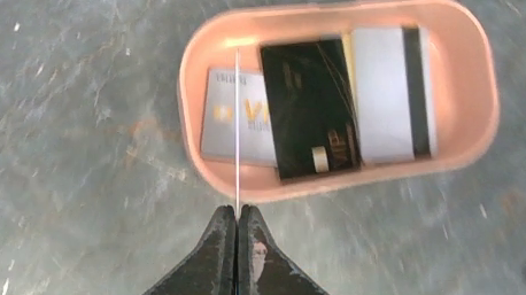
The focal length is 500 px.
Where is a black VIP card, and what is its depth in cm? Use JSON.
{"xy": [306, 68], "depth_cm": 30.6}
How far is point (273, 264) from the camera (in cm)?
9.7
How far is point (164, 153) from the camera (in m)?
0.296
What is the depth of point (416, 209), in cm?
33.2
